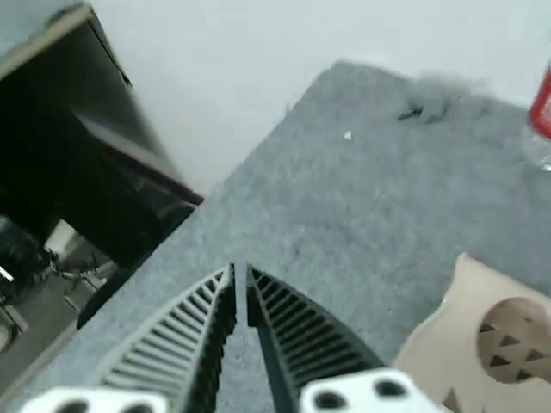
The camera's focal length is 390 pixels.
The point at [374, 361] and the point at [429, 296] differ in depth, and the closer of them is the point at [374, 361].
Measured from the camera, the point at [159, 370] is 0.08 m away.
As far as I can tell, the point at [364, 395] is 0.07 m from the camera.
Of the point at [170, 385] and the point at [396, 316], the one sitting further away is the point at [396, 316].
Measured from the camera, the point at [128, 347] is 0.09 m away.
Between the point at [128, 347] and the point at [364, 395], the distance is 0.05 m.
